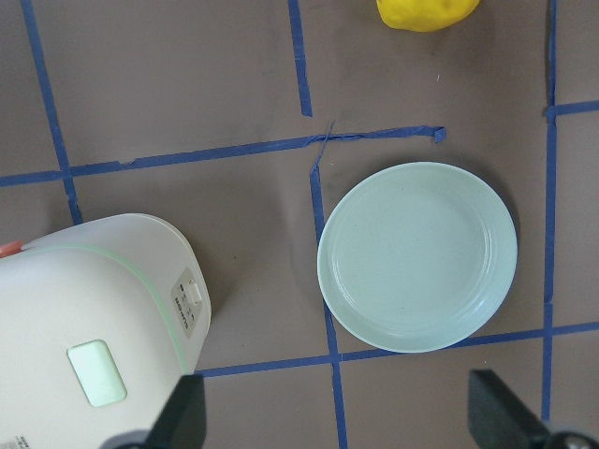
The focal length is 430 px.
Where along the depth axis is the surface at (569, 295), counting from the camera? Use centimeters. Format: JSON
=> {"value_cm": 46.7}
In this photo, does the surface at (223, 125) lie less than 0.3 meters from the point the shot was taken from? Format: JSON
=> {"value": false}
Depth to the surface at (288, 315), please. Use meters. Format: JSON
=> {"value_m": 0.467}
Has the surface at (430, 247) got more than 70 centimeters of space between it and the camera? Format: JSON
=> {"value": false}
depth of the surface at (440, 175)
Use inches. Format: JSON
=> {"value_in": 16.4}
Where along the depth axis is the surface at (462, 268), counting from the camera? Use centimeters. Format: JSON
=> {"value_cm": 44.9}
